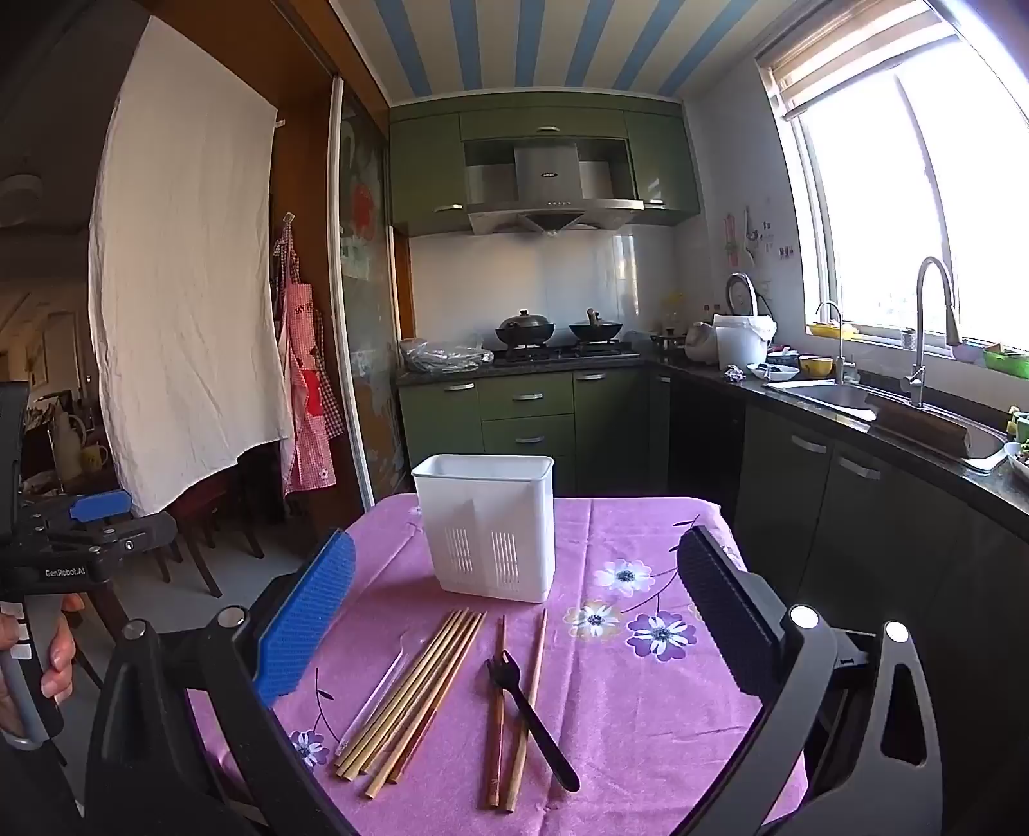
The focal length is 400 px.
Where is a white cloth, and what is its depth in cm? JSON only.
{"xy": [180, 303], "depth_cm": 78.7}
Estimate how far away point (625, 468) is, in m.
2.068
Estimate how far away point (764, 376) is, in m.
1.114
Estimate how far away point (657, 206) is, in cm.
185.0
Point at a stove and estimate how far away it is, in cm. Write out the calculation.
Pixel: (527, 355)
Edges: (495, 358), (633, 348)
Apparent size = √((633 - 495)² + (358 - 348)²) = 138 px
True size ≈ 78.1 cm
Distance from the camera = focal length × true size / apparent size = 400 × 78.1 / 138 = 226.4 cm
